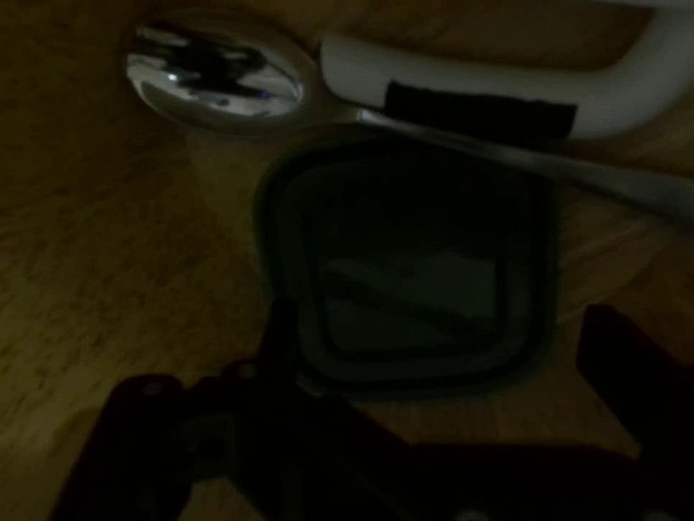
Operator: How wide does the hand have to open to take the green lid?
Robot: About 0.092 metres
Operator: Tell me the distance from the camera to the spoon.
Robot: About 0.149 metres
